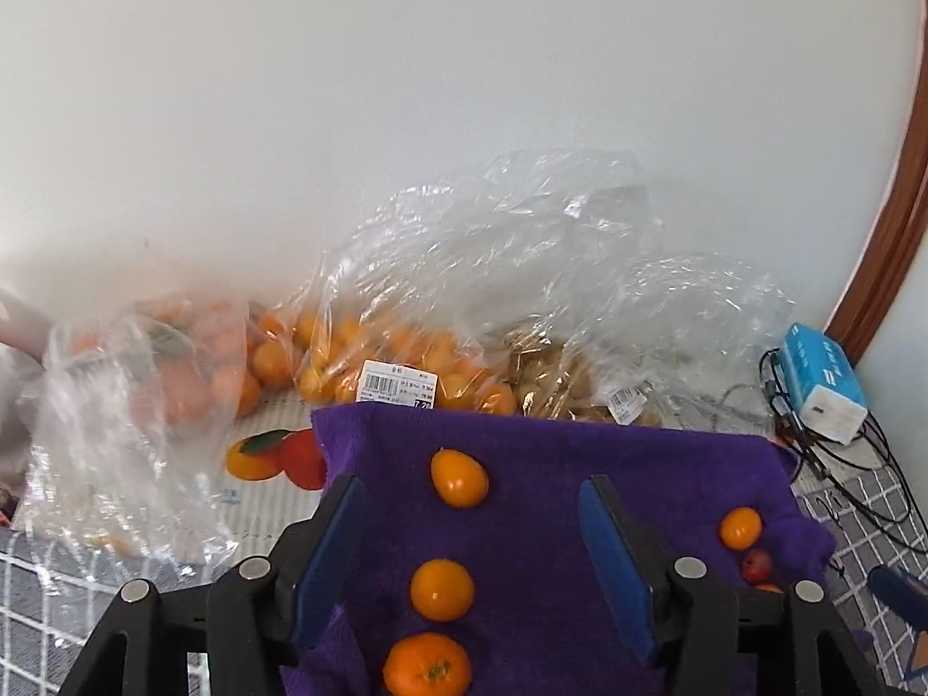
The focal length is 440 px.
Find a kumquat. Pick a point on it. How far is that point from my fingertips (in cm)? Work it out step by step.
Where the fingertips would meet: at (471, 485), depth ≈ 13.1 cm
Kumquat: at (458, 478), depth ≈ 25.9 cm
Ahead = object depth − fingertip depth = 25.9 − 13.1 = 12.8 cm
Right of the fingertips ≈ -0.8 cm
Down from the fingertips ≈ 3.0 cm
Total distance = √(ahead² + right² + down²) = √(12.8² + (-0.8)² + 3.0²) = 13.2 cm
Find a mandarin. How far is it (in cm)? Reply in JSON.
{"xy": [427, 671], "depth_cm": 16.3}
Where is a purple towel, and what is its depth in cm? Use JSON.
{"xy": [550, 692], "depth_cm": 18.5}
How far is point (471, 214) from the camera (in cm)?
27.4
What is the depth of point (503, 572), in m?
0.239
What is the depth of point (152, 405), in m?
0.222
